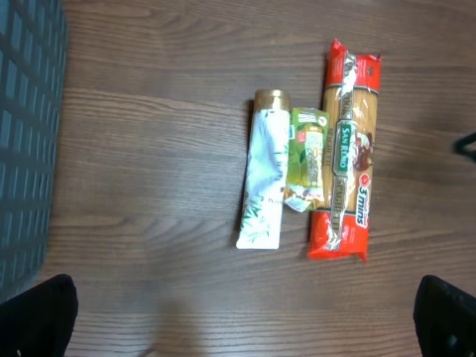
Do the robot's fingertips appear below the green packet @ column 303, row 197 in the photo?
Yes.
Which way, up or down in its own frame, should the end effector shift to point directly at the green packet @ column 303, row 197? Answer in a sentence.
For pointing at the green packet @ column 303, row 197, the required vertical shift in gripper coordinates is down.
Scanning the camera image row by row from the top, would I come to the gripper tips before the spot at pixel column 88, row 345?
Yes.
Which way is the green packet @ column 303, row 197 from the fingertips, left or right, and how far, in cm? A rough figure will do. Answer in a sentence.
Seen from the wrist camera, the green packet @ column 303, row 197 is offset from the fingertips by 8 centimetres to the right.
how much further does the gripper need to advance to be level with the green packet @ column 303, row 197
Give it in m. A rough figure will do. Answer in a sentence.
In the pointing direction, the distance still to close between the jaws and the green packet @ column 303, row 197 is 0.30 metres.
